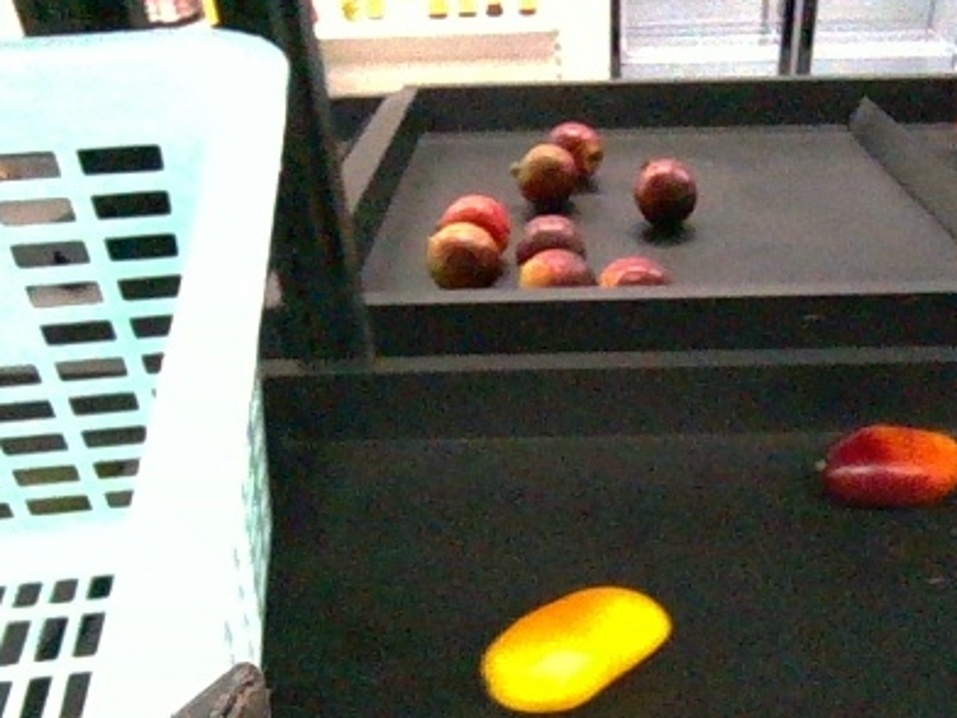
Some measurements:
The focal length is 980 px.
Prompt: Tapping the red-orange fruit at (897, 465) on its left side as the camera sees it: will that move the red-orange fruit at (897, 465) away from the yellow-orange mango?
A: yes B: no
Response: A

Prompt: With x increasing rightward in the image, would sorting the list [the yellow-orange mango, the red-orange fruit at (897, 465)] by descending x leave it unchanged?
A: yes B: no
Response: B

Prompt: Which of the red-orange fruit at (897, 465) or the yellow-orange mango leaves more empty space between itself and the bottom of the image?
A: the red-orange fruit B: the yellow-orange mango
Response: A

